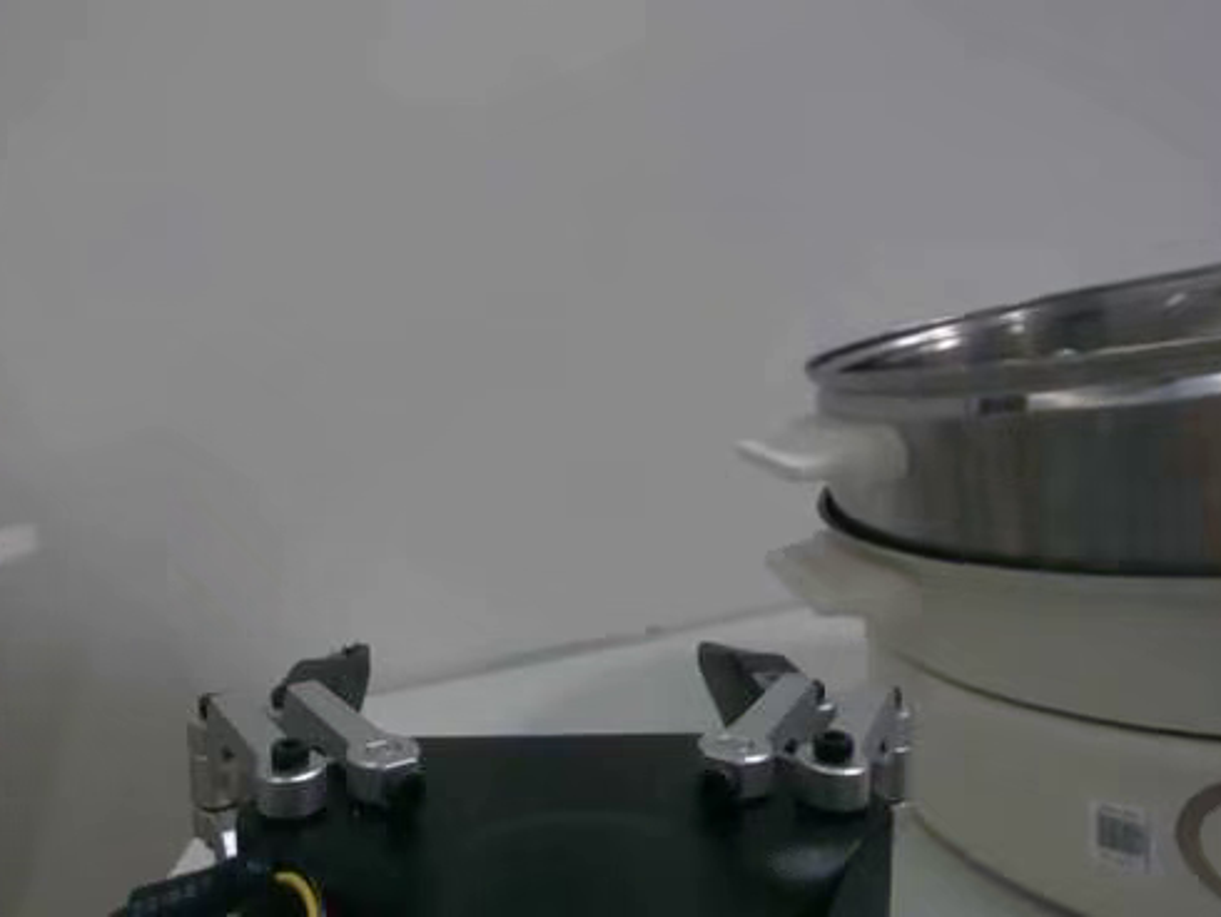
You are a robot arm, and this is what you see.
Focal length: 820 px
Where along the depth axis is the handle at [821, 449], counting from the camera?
32.7 cm
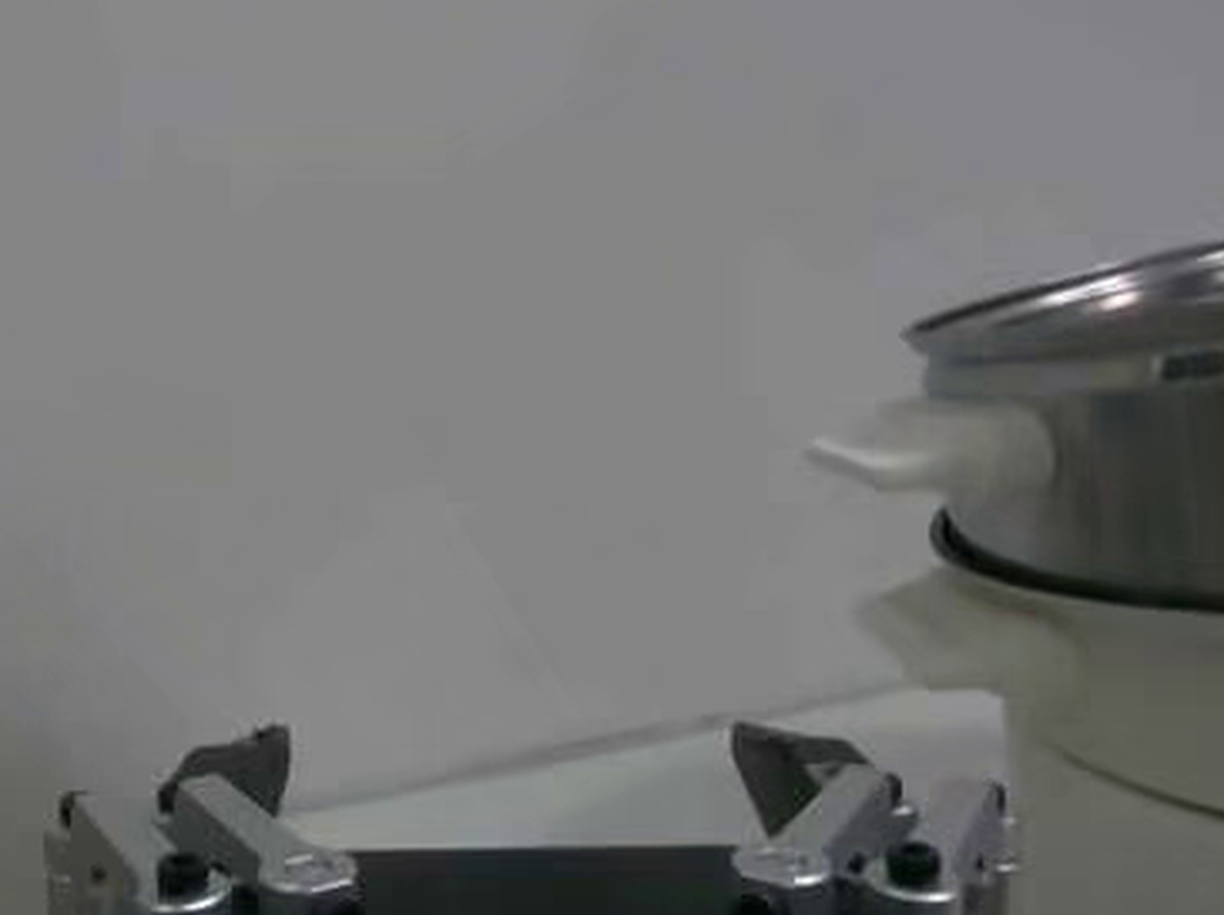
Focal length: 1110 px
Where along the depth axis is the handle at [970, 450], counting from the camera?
29.5 cm
